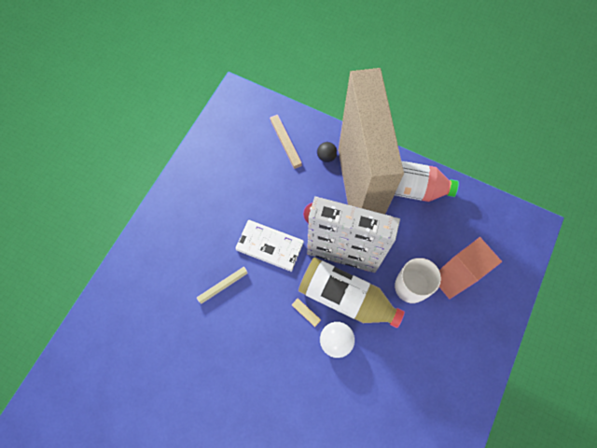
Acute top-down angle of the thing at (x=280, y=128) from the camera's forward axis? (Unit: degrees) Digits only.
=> 24
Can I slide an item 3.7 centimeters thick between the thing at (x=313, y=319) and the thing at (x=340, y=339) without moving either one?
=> nope
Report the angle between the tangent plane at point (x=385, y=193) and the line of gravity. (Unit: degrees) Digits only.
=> 0
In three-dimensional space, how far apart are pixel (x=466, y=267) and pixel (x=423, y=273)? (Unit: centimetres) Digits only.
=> 13.6
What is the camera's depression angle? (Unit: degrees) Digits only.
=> 70
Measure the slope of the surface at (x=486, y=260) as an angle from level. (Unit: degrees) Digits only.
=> 0
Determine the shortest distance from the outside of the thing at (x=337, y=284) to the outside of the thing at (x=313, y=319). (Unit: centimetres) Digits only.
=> 1.5
